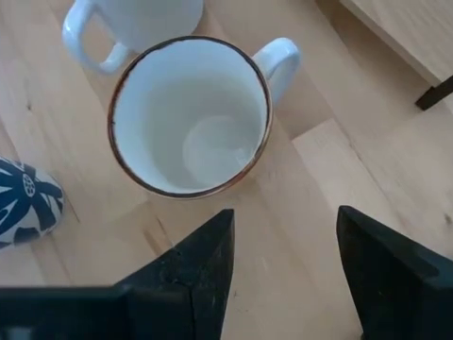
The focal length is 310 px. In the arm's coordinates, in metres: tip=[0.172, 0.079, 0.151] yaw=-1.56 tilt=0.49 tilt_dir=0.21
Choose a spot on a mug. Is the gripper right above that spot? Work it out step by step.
Mug: pixel (203, 127)
Going straight down, the gripper lands at: (288, 213)
Error right in the image ≈ -0.080 m
Error up in the image ≈ 0.080 m
Image right, in the arm's axes = (cos(yaw), sin(yaw)) = (cos(-1.56), sin(-1.56)) = (0.011, -1.000)
Image up, in the arm's axes = (-sin(yaw), cos(yaw)) = (1.000, 0.011)
Move = error right × image right + error up × image up = -0.080 × (0.011, -1.000) + 0.080 × (1.000, 0.011) = (0.079, 0.081) m
Goal = tip + move = (0.172, 0.079) + (0.079, 0.081) = (0.251, 0.160) m
Length of the move = √(0.079² + 0.081²) = 0.113 m
Lined up (within 0.02 m)? 0.113 ≥ 0.02, so no
